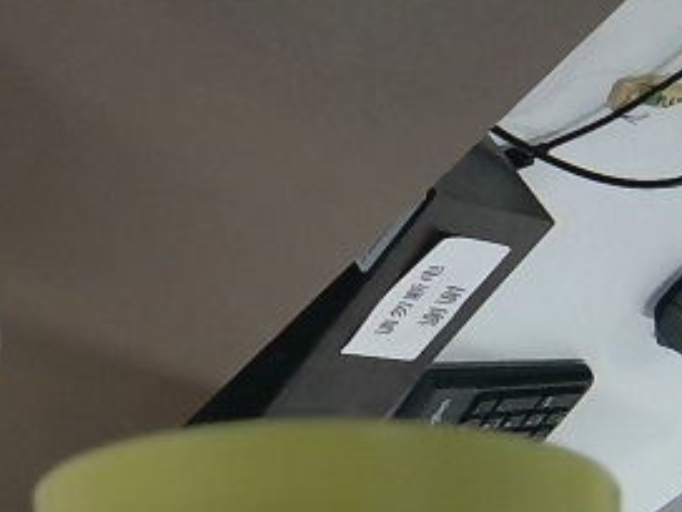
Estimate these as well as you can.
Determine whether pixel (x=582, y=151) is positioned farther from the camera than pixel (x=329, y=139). yes
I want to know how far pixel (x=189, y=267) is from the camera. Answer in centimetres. 41.1
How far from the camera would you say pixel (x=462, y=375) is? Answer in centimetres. 73.9
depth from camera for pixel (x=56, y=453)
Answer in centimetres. 45.8
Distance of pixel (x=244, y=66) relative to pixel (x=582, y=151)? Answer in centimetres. 31.9
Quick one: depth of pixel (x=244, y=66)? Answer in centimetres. 35.8
